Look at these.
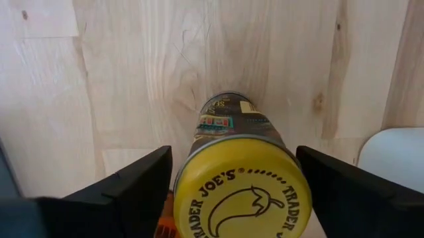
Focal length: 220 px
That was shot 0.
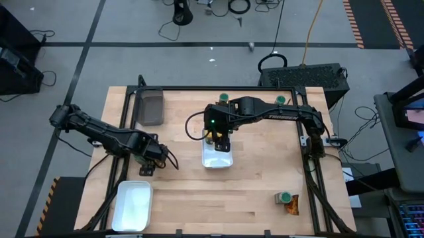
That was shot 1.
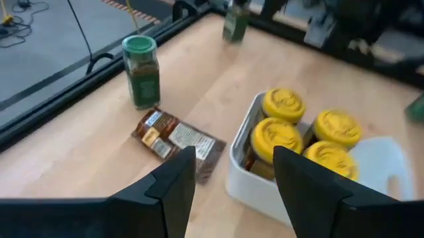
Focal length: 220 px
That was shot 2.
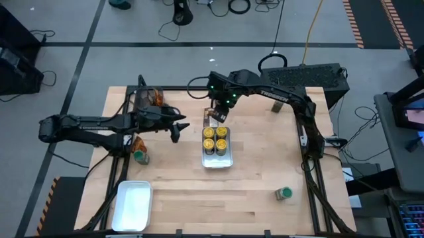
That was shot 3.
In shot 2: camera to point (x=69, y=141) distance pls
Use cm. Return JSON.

{"value_cm": 29.1}

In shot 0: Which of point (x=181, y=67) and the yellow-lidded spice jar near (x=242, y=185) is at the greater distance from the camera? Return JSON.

{"value": "point (x=181, y=67)"}

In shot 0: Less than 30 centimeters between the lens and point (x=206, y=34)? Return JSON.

{"value": true}

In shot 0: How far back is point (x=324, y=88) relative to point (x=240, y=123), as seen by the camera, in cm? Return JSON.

{"value_cm": 7.5}

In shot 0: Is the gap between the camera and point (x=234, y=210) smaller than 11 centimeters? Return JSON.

{"value": true}

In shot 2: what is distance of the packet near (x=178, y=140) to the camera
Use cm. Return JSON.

{"value_cm": 31.7}

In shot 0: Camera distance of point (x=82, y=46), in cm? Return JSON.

{"value_cm": 15.9}

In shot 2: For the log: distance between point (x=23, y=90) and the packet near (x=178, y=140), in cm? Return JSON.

{"value_cm": 161.8}

